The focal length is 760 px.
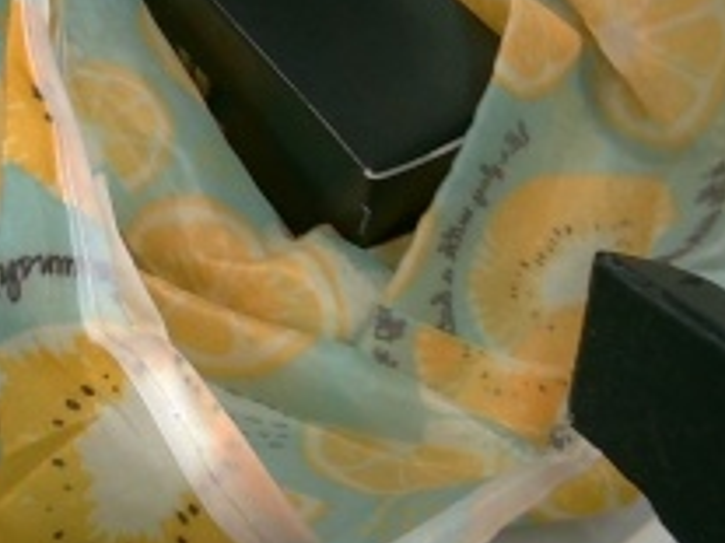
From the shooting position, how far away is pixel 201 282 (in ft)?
0.506

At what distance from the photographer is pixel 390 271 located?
0.162 m

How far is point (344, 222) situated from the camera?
0.163 m

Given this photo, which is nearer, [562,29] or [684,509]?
[684,509]

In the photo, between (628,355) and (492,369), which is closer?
(628,355)

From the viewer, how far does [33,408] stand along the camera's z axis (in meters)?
0.089

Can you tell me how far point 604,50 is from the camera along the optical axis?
0.174m

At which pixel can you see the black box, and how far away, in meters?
[281, 15], 0.164 meters

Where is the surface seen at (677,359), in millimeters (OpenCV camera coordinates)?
(32, 9, 86)

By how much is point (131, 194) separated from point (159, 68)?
3.4cm

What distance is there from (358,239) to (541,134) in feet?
0.141

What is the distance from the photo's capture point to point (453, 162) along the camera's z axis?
0.157 meters

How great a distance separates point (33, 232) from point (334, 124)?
0.076 metres

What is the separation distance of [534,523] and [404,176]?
0.080m

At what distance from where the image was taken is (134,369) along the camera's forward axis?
3.41 inches

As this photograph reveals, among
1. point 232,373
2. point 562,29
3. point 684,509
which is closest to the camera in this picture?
point 684,509

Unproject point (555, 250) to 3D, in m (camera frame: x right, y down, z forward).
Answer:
(0.038, -0.005, 0.166)

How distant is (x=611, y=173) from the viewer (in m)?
0.171
